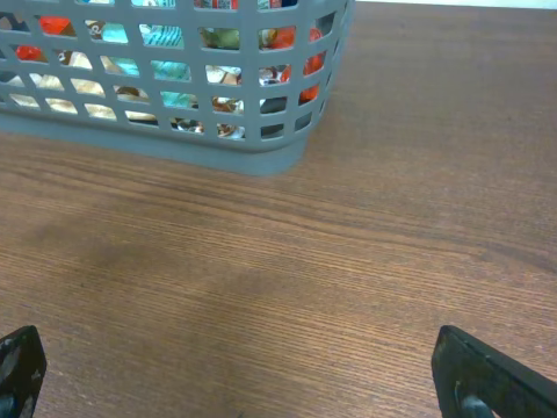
How much approach distance remains between the fingertips and the basket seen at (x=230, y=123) (m)? No need to be exact. Reply in plain English.
Answer: In the gripper's forward direction, the gap from the tips to the basket measures 0.19 m.
Need the left-right offset of the basket wrt the fingertips. Give it in m. No need to be exact. Reply in plain English.
Answer: The arm's lateral step to align the jaws with the basket is 0.01 m left.
